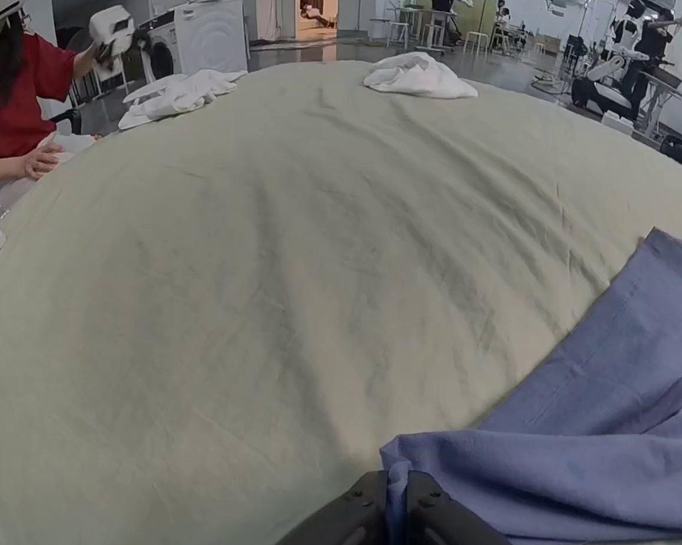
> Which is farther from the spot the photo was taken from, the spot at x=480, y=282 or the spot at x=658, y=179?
the spot at x=658, y=179
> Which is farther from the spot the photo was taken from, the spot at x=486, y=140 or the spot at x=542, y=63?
the spot at x=542, y=63
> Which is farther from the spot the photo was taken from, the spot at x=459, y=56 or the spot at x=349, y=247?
the spot at x=459, y=56
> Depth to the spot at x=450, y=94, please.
about 60.0 cm
